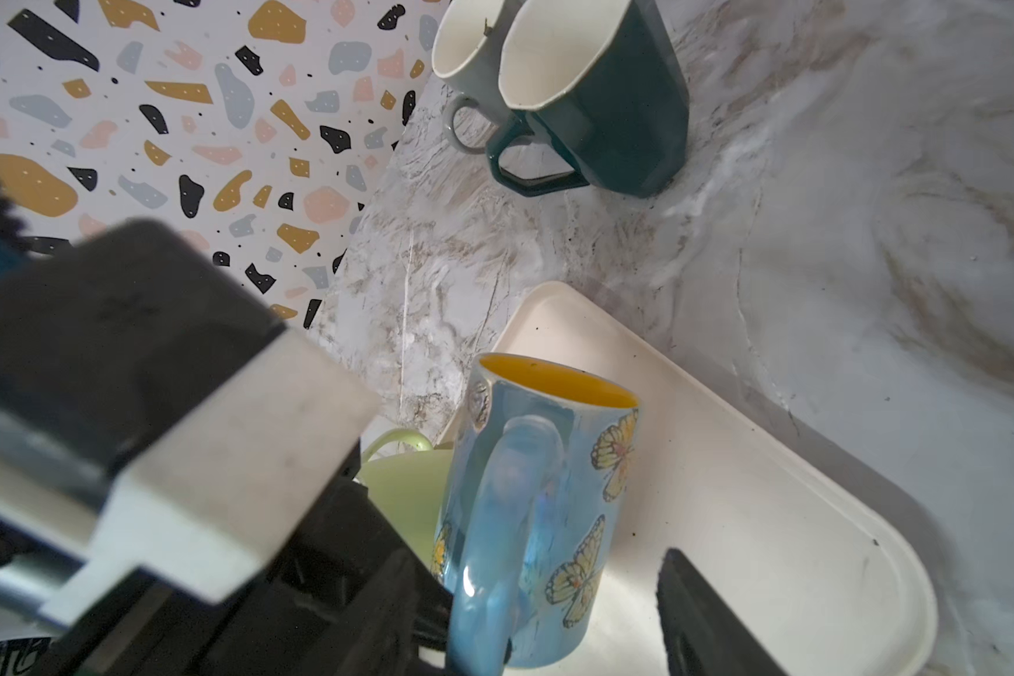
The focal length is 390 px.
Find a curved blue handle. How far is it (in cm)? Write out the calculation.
Location: (527, 458)
Edge pixels: (464, 541), (523, 559)
Size in the image = sqrt((523 - 464)^2 + (559 - 541)^2) = 62 px
True size ≈ 2.0 cm
Distance = focal length * true size / size in the image = 390 * 2.0 / 62 = 12.6 cm
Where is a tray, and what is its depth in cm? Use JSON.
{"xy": [811, 567], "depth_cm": 17.5}
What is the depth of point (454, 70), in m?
0.281
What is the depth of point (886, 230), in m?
0.188
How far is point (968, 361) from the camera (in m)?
0.162
